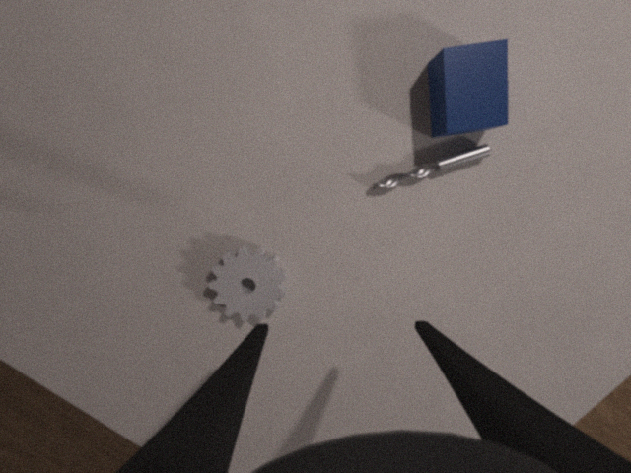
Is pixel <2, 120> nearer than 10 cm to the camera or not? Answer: No
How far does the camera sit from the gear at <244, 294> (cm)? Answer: Around 21 cm
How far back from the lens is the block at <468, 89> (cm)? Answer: Around 17 cm
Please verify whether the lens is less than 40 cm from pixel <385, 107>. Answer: Yes
